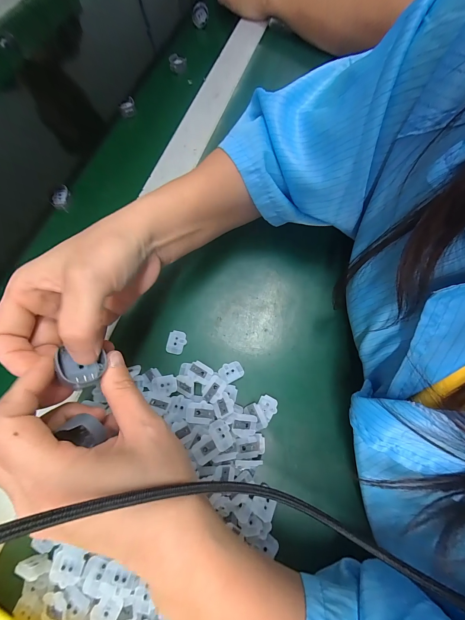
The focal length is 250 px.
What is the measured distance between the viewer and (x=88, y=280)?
13.5cm

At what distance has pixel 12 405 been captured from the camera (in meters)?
0.113

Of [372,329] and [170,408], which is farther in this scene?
[170,408]

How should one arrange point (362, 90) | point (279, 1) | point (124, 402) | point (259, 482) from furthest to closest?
point (279, 1) → point (259, 482) → point (362, 90) → point (124, 402)

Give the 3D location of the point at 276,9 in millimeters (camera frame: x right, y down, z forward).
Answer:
(74, -502, 426)

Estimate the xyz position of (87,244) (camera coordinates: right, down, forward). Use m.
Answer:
(-0.083, -0.037, 0.145)

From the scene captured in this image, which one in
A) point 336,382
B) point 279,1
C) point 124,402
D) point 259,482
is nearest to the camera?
point 124,402

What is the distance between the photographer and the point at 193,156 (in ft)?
1.117

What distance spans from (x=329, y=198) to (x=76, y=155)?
1.241m

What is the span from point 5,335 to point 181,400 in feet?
0.425

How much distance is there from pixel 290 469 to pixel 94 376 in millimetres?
174

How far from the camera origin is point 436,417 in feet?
0.429

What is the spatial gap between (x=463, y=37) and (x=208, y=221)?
6.98 inches

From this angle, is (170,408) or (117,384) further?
(170,408)

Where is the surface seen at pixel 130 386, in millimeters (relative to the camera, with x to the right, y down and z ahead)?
(-61, 46, 152)

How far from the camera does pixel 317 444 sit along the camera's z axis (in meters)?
0.220

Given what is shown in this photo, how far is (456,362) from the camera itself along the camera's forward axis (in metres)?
0.145

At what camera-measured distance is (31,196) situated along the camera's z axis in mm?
1025

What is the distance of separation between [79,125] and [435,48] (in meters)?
1.249

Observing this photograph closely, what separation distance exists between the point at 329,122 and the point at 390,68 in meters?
0.045

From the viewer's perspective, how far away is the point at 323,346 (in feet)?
0.814

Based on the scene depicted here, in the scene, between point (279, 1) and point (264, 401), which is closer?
point (264, 401)

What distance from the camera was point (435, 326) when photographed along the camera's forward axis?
154 mm
